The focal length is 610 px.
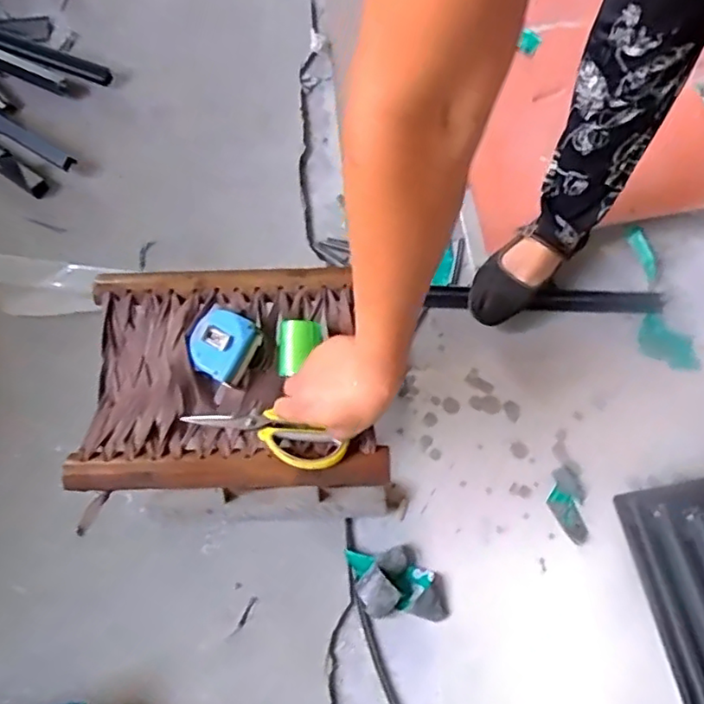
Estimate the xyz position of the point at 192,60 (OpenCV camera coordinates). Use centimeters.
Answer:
(-31.1, -57.0, 118.9)

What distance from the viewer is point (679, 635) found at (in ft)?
2.167

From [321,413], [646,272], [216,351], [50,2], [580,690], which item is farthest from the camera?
[50,2]

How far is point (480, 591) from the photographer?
794mm

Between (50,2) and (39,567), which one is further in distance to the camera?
(50,2)

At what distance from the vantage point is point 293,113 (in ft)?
4.410

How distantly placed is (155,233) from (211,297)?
55.4cm

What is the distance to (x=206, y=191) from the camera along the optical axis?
3.994 ft

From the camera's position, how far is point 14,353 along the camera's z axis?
0.936 m

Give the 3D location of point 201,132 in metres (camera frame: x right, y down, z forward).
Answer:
(-0.294, -0.428, 1.188)

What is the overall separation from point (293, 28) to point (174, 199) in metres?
0.474

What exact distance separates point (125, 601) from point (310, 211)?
2.116 ft

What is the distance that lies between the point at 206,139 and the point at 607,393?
873 millimetres

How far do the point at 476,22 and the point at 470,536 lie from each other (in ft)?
2.255

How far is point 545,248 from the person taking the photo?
0.907 metres

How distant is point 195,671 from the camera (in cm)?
75.6

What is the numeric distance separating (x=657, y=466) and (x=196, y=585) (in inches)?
25.04

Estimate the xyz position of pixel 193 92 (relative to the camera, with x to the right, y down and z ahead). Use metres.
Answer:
(-0.307, -0.502, 1.177)

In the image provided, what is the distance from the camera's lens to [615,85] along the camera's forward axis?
0.652 m

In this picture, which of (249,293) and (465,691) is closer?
(249,293)

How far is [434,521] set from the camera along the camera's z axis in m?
0.824

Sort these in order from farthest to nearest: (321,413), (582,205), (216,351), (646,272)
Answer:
(646,272), (582,205), (216,351), (321,413)

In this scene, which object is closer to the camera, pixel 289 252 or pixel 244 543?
pixel 244 543
